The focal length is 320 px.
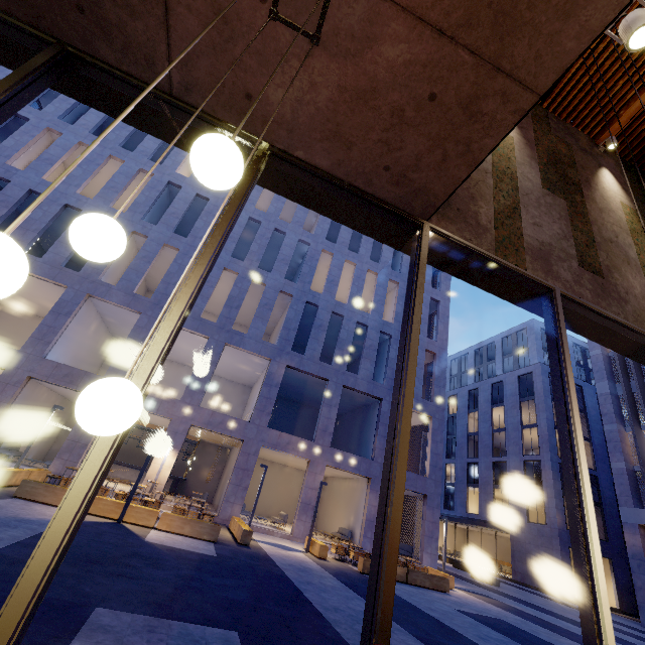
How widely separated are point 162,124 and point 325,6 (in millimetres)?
2112

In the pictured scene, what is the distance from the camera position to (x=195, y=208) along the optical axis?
24.8 meters

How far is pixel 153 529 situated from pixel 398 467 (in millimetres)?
11393

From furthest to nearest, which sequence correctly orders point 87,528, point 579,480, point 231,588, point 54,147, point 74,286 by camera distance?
point 54,147 > point 74,286 > point 87,528 > point 231,588 > point 579,480

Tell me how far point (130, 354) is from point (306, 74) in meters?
18.6

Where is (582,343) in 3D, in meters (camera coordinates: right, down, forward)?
(33.62, 2.68, 41.78)

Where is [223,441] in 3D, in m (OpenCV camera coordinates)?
(-6.47, 7.79, 21.03)

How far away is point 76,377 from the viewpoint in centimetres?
1639

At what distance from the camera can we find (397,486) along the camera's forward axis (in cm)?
243

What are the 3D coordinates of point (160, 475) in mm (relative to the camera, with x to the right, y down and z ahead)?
(-8021, 7571, 15992)

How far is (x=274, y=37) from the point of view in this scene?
2619mm

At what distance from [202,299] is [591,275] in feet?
63.8

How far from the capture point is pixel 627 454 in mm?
25719

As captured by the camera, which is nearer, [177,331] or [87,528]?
[177,331]

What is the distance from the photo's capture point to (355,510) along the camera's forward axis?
19.9m

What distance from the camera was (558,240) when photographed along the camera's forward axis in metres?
4.70

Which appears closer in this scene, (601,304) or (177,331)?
(177,331)

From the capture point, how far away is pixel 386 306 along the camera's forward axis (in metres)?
27.5

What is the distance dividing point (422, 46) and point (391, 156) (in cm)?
90

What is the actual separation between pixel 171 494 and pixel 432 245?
918 inches

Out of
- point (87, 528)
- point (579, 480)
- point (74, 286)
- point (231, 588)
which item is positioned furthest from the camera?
point (74, 286)

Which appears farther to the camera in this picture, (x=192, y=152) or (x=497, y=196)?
(x=497, y=196)

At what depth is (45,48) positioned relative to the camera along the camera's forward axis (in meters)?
3.06
